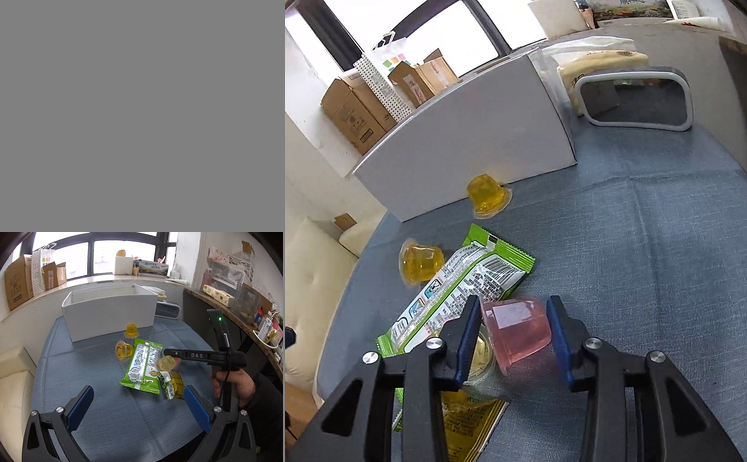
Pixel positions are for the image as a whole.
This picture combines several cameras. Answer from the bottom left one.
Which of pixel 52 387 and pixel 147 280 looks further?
pixel 147 280

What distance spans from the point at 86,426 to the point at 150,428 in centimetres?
11.1

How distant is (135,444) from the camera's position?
0.436 ft

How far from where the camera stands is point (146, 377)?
0.698ft

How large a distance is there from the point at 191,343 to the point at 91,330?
321 millimetres

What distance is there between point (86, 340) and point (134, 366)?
6.81 inches

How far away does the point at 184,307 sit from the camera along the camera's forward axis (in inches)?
30.77

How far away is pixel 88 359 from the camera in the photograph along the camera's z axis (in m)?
0.248

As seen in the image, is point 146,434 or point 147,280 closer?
point 146,434

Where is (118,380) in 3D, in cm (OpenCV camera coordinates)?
(-4.3, 5.3, 21.9)

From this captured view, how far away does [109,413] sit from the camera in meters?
0.167

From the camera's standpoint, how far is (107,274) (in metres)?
0.776

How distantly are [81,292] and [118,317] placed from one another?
0.232 metres

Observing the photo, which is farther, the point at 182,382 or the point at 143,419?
the point at 182,382

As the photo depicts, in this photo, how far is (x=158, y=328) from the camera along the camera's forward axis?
1.220ft

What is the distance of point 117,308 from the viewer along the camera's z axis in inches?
11.05

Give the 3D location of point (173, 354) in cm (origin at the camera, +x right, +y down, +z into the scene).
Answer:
(7.6, 0.1, 23.3)
